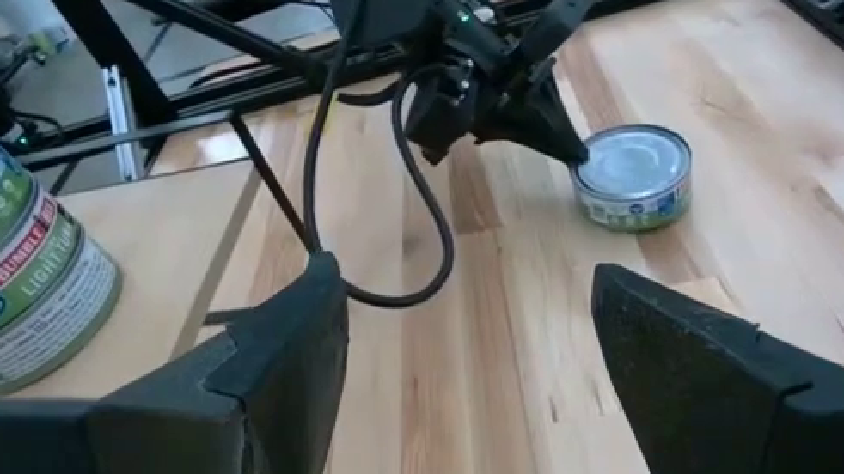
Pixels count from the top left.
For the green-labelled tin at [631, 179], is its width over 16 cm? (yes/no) No.
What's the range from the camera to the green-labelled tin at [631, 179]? 39 cm.
